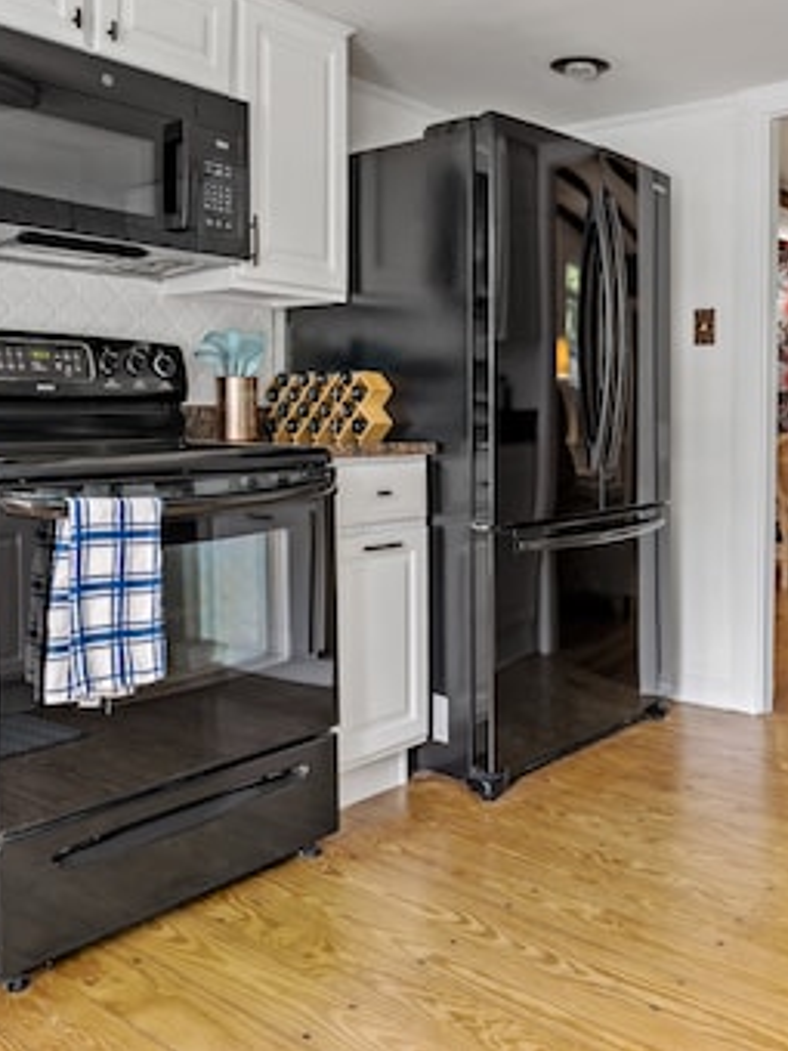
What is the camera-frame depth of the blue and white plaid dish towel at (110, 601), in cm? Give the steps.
Edges: (101, 495), (99, 707)
Physical size across the view ≈ 39.0 cm
Size in pixels = √((101 − 99)² + (707 − 495)²) = 212 px
Focal length ≈ 1100 px
Depth = focal length × physical size / size in pixels = 1100 × 39.0 / 212 = 202.4 cm
